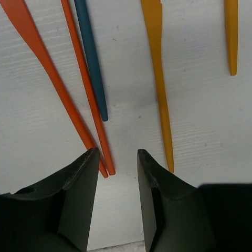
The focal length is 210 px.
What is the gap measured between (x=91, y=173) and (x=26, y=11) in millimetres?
112

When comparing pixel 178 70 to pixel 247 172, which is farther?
pixel 247 172

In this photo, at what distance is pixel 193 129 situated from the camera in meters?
0.194

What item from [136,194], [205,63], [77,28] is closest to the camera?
[77,28]

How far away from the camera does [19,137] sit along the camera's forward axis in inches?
7.09

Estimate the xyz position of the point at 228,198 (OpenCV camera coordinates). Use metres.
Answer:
(0.016, 0.011, 0.032)

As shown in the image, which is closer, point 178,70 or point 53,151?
point 178,70

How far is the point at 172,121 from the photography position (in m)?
0.187

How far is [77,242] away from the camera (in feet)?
0.289

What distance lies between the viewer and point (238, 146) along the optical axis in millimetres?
211

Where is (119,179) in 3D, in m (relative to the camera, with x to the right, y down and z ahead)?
(-0.007, 0.057, 0.217)

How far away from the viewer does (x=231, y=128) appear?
0.199 metres

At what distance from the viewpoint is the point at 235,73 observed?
0.167m

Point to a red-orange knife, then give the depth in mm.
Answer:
(37, 52), 146 mm

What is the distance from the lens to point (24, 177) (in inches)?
8.00

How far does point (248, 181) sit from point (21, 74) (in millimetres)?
261

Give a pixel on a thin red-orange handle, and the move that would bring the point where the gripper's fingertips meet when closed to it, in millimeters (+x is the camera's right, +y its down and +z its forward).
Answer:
(85, 79), offset (-25, -55, 9)

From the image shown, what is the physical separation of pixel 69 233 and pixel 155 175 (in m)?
0.042

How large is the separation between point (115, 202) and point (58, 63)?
16.2 cm
